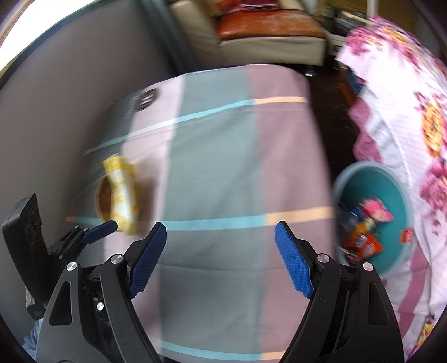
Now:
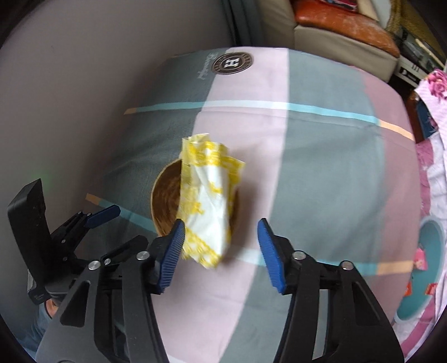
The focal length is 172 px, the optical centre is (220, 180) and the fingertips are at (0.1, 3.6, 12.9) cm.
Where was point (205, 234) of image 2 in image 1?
[123, 213]
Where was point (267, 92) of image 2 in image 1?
[164, 115]
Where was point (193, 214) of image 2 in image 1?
[117, 204]
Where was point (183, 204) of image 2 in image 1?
[112, 200]
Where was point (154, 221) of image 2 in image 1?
[99, 217]
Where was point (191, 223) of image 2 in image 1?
[117, 209]
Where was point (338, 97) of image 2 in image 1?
[217, 97]
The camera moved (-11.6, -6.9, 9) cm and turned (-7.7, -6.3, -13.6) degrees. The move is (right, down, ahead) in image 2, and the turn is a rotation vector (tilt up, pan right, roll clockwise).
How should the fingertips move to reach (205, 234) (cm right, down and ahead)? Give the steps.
In image 1: (123, 213)
Lens distortion: noticeable, but triangulation still works here
Without the rotation = (123, 213) rotated by (7.7, 6.3, 13.6) degrees = (145, 169)
Parallax in y = 169 - 234 = -65 px
Pixels from centre = 169 - 180 = -11 px
Depth = (focal length · move down - pixels from centre · move ahead) / parallax = (172 · (-6.9) - (-11) · 9) / (-65) = (-1186.8 - (-99)) / (-65) = -1087.8 / (-65) = 16.7 cm
Right of the camera = (x - centre x) · depth / focal length = (205 - 220) · 16.7 / 172 = -1.5 cm
Down from the camera = (y - centre y) · depth / focal length = (234 - 180) · 16.7 / 172 = 5.2 cm
Offset = (right, down, depth) - fingertips = (-1.5, 5.2, 16.7) - (0.1, 3.6, 12.9) = (-1.6, 1.6, 3.8) cm
Would closing now pinch that exact spot? no
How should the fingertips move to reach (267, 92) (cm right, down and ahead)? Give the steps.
In image 1: (164, 115)
Lens distortion: too large to triangulate
Estimated depth ≈ 23.8 cm
Right of the camera ≈ 7.3 cm
Down from the camera ≈ -13.8 cm
Offset = (right, down, depth) - fingertips = (7.3, -13.8, 23.8) - (0.1, 3.6, 12.9) = (7.2, -17.4, 10.9) cm
Would closing now pinch that exact spot? no
